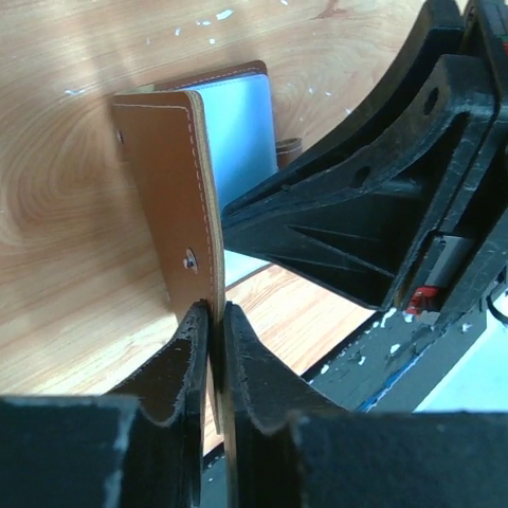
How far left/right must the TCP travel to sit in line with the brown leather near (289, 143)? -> I'd say 1.4 inches right.
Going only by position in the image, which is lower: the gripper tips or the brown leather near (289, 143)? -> In the image, the gripper tips appear lower than the brown leather near (289, 143).
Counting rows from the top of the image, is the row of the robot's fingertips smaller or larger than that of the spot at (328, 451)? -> The row number is smaller for the robot's fingertips.
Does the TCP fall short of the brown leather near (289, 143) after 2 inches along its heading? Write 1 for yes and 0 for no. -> 1
